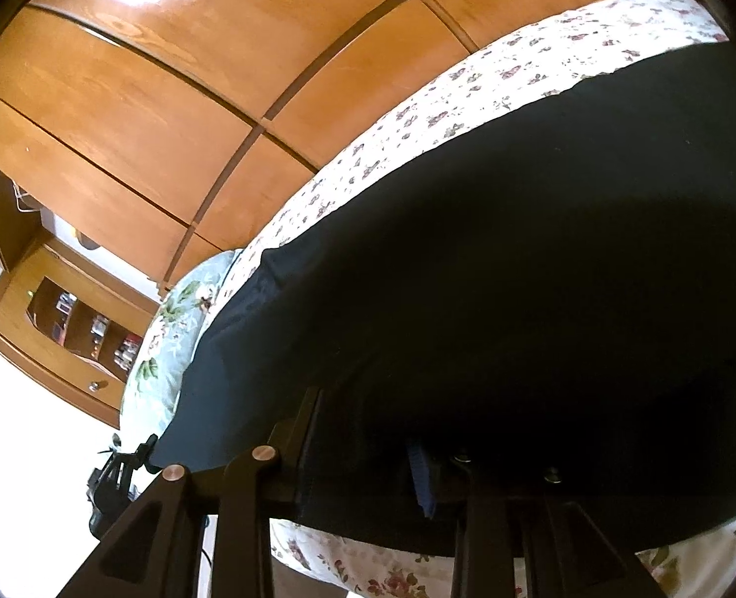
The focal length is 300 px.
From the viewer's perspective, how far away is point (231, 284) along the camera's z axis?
0.591 metres

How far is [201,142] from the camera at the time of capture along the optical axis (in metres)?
0.518

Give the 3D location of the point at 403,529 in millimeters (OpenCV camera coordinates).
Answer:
(14, 86, 89)

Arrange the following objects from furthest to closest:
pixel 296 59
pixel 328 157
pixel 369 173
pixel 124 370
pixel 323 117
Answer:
pixel 124 370 → pixel 328 157 → pixel 323 117 → pixel 296 59 → pixel 369 173

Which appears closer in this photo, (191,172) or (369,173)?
(369,173)

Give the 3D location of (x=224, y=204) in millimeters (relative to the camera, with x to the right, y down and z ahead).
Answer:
(-349, -233, 657)

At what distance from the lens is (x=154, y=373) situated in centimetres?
53.8

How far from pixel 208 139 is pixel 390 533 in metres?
0.693

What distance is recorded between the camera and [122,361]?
93.13 inches

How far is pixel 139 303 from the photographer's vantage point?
1867 mm

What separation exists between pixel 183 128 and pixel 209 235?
1.070 ft

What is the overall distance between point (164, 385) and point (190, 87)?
62.1 cm

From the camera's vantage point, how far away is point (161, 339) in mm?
592

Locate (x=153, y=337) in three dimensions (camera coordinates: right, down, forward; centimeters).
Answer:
(-53.6, 9.0, 61.4)

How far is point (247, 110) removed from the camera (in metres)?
0.469

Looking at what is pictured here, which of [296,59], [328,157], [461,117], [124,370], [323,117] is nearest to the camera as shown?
[461,117]

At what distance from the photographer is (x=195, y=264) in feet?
2.763

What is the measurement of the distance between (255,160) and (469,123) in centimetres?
48.6

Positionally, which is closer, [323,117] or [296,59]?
[296,59]

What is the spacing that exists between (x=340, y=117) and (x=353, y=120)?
0.024m

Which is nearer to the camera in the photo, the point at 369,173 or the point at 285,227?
the point at 369,173

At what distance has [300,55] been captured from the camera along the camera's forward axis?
0.384 metres

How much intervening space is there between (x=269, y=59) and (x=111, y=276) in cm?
226.9
